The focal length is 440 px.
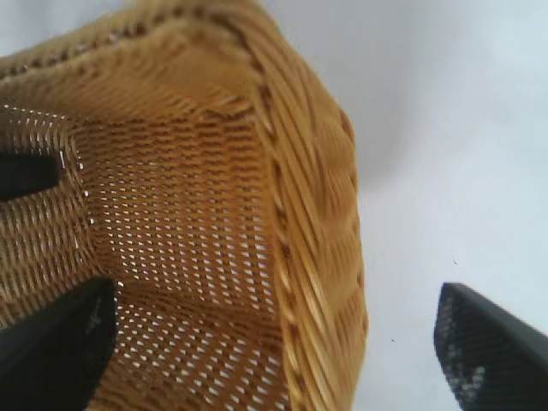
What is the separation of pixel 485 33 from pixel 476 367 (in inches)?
7.12

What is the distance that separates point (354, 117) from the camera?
27.2cm

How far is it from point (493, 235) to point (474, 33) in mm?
105

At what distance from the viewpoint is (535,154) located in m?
0.218

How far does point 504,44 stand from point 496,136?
0.045 meters

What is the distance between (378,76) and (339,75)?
0.026 m

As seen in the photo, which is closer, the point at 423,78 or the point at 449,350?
the point at 449,350

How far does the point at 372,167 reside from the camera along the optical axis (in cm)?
27.0

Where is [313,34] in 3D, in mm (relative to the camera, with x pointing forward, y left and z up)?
(279, -23, 102)

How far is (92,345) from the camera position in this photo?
0.351ft

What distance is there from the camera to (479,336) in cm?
10.0

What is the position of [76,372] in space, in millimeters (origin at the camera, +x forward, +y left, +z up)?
(100, 45, -40)

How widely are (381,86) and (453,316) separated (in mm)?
175

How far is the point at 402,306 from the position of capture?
275 mm

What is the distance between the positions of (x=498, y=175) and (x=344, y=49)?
11.4 centimetres

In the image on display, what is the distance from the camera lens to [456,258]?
25.1 centimetres

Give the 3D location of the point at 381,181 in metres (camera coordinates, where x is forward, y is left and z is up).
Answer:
(0.268, -0.064, 0.009)

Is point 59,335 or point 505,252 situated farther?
point 505,252

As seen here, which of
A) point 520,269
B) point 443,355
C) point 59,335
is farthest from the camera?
point 520,269

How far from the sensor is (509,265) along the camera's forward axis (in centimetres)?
23.5

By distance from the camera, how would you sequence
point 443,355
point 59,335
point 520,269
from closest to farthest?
point 59,335
point 443,355
point 520,269

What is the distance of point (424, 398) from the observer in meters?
0.279

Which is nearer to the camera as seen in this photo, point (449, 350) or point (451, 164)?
point (449, 350)
